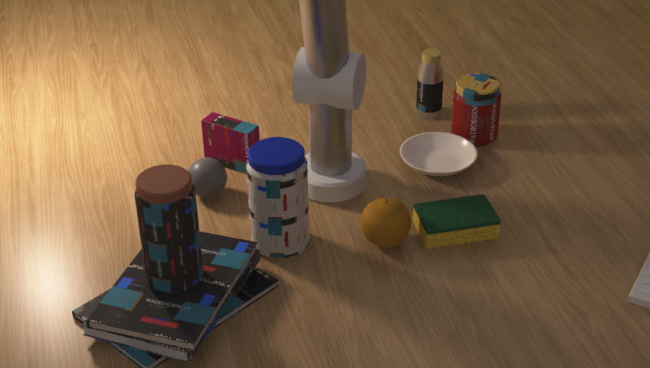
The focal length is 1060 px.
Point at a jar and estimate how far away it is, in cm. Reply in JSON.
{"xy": [169, 228], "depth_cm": 126.8}
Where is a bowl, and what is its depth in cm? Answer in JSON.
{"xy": [438, 153], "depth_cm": 166.1}
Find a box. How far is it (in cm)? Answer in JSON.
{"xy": [228, 140], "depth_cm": 160.9}
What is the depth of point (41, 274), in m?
1.430
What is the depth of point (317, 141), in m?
1.528
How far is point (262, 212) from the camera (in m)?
1.406
